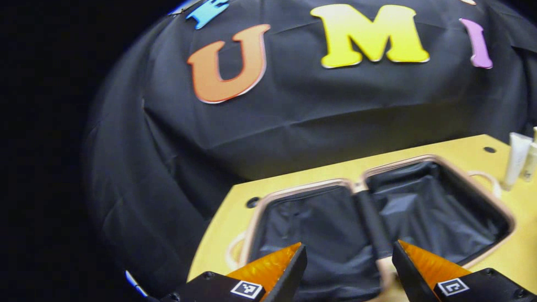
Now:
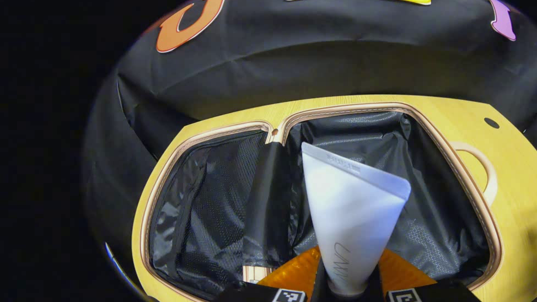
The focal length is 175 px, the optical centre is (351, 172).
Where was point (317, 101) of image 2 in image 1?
[361, 160]
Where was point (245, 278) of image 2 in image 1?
[385, 268]
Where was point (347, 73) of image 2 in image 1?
[380, 135]
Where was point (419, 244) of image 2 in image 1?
[466, 235]
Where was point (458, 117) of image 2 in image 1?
[465, 153]
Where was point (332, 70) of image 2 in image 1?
[368, 134]
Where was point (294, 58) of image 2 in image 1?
[339, 126]
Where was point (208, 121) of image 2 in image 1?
[266, 181]
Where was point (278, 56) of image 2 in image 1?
[327, 124]
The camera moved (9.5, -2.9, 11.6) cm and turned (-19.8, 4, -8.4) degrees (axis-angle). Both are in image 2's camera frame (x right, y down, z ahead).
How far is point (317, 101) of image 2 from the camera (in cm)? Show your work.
Same point in image 1: (361, 160)
Lens distortion: too large to triangulate
Estimated depth: about 39.0 cm
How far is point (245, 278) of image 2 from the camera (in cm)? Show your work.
Same point in image 1: (385, 268)
Lens distortion: too large to triangulate
Estimated depth: about 9.4 cm
